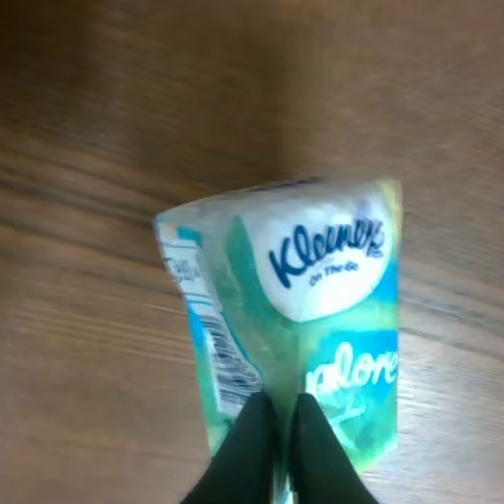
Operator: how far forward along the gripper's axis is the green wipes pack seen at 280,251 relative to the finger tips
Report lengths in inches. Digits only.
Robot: 0.4
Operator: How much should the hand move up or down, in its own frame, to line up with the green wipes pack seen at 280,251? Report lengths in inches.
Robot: 1.3 up
